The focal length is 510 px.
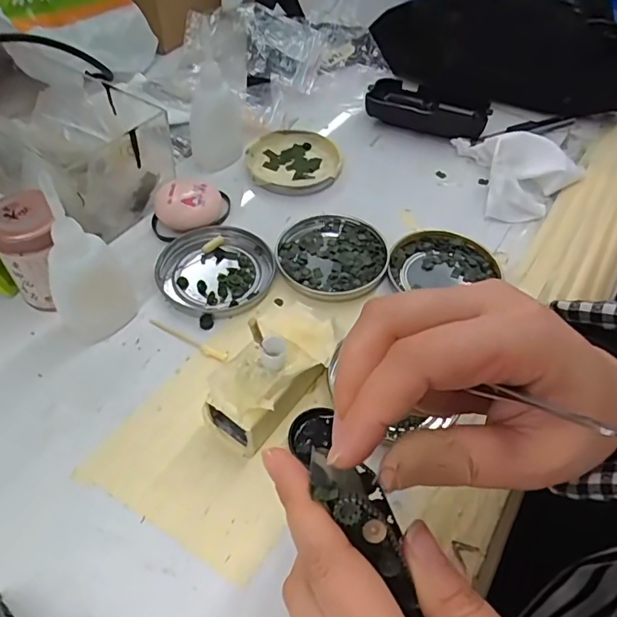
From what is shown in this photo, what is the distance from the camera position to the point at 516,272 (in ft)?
1.225

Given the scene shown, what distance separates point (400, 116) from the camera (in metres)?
0.469

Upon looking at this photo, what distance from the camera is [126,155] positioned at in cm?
35.1

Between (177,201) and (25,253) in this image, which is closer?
(25,253)

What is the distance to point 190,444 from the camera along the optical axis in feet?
0.920

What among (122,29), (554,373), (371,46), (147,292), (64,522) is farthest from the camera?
(371,46)

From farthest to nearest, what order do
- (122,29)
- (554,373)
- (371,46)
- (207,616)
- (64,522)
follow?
(371,46)
(122,29)
(64,522)
(207,616)
(554,373)

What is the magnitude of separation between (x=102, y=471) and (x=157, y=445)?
30 millimetres

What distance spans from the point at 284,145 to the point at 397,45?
19.0 cm

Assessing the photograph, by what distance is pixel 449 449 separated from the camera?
0.536ft

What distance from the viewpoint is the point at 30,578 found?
0.239 meters

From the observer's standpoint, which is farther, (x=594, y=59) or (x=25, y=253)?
(x=594, y=59)

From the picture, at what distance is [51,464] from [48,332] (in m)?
0.089

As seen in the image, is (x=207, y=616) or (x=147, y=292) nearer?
(x=207, y=616)

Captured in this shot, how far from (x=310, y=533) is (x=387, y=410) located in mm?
48

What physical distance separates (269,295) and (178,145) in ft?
0.607

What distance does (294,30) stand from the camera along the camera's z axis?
0.538 m

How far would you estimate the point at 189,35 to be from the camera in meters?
0.560

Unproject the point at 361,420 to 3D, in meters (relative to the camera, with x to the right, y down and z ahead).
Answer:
(0.016, 0.035, 0.161)

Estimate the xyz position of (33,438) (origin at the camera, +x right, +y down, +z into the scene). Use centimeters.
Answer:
(-15.1, 7.2, 28.2)

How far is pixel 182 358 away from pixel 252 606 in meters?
0.143

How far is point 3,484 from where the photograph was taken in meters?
0.267

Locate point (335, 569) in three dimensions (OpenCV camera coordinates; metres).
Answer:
(0.008, 0.081, 0.159)
